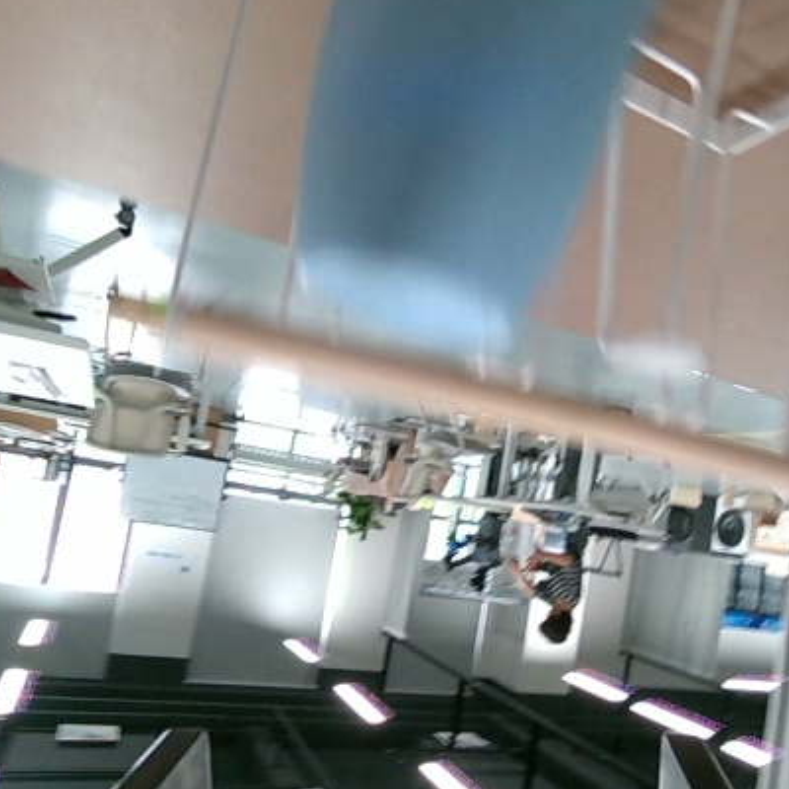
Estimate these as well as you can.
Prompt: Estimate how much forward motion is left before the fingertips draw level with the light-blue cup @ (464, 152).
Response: Still 2.7 centimeters.

